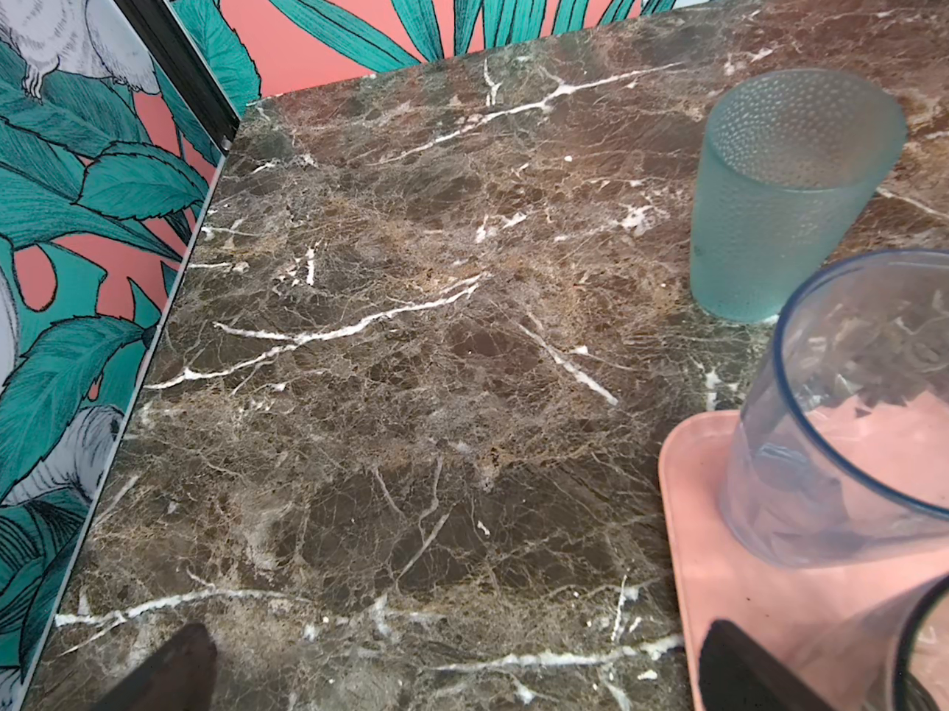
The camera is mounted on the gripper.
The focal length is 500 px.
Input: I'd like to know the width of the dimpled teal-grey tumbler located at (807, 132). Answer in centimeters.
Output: 7.7 centimeters
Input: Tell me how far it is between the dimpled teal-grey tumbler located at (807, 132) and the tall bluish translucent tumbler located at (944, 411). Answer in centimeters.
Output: 12.8 centimeters
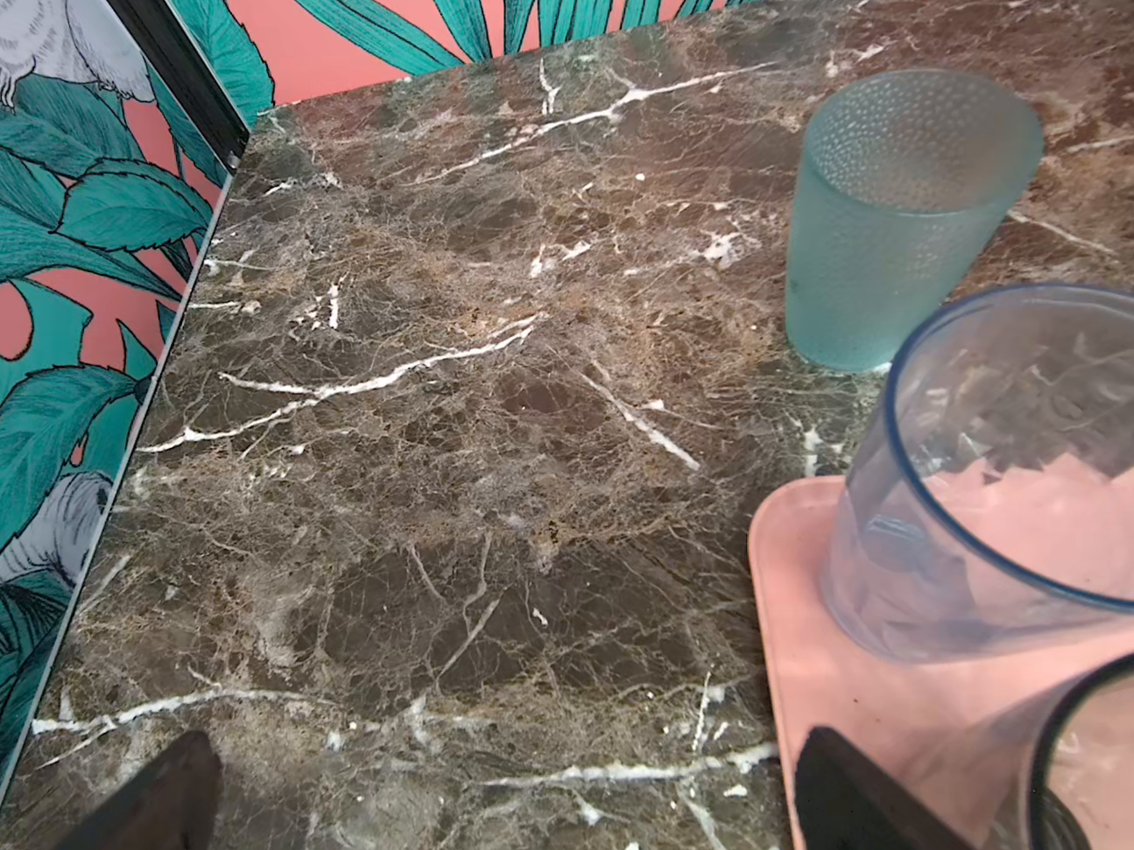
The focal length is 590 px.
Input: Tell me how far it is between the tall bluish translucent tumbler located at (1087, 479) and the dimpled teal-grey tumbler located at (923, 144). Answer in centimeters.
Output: 12.9 centimeters
